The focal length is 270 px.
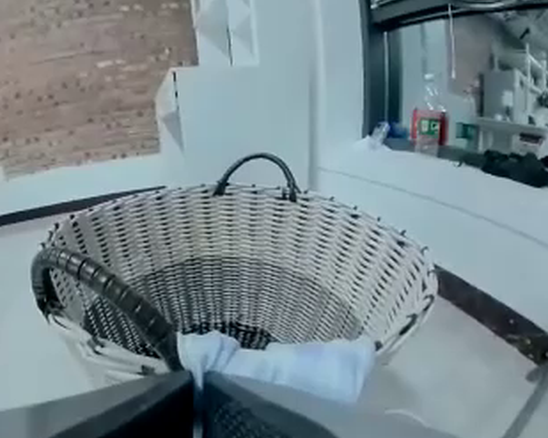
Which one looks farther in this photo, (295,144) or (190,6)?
(190,6)

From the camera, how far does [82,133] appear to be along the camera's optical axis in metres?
1.681

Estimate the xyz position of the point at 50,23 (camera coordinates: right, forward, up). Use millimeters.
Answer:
(-1520, 1310, 1532)

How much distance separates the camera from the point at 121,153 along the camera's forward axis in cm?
187.7

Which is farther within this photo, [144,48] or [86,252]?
[144,48]

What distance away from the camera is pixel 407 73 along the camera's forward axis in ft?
4.475

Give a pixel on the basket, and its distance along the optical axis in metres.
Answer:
[350, 265], 0.388 metres

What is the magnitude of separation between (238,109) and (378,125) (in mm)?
739

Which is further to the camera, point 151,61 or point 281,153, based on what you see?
point 151,61

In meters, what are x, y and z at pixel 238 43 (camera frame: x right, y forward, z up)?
(-0.139, 1.260, 0.901)

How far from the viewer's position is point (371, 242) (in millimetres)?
360

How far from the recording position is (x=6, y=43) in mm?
1167

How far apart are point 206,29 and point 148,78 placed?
58.0cm

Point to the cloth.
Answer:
(300,371)

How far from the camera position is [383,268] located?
340mm

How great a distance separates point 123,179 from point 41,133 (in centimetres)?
75.6

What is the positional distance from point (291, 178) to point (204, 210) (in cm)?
15.7

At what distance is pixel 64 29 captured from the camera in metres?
1.380

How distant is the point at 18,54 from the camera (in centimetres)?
124.8
